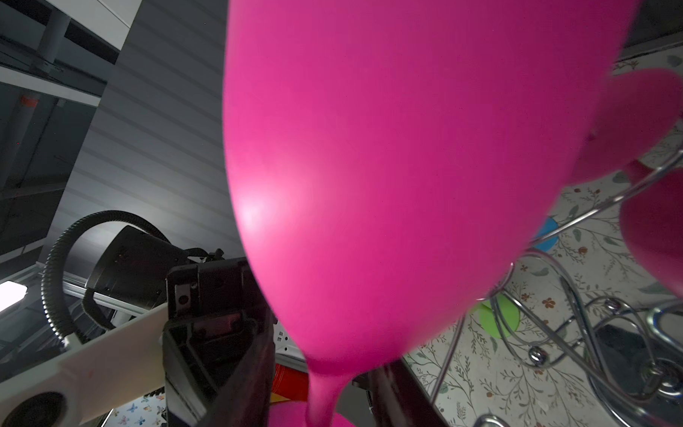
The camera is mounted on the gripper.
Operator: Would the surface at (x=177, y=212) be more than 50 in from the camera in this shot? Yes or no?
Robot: No.
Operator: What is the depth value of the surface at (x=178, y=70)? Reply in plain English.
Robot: The camera is separated from the surface at (x=178, y=70) by 0.635 m.
